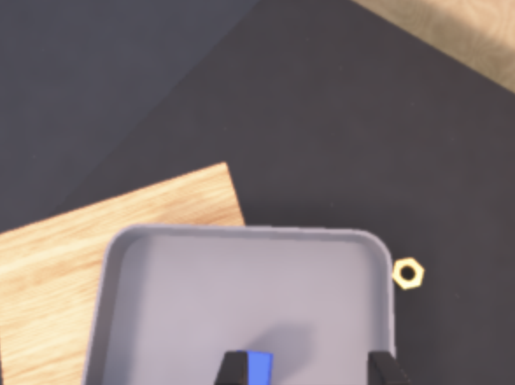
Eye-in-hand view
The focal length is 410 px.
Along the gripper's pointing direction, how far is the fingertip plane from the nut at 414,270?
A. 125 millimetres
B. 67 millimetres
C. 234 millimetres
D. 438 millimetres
C
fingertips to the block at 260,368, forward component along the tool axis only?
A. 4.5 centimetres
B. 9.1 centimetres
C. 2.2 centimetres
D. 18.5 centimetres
D
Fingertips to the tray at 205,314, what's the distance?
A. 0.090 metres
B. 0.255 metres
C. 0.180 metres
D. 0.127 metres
B
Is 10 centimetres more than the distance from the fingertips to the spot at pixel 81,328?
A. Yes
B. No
B
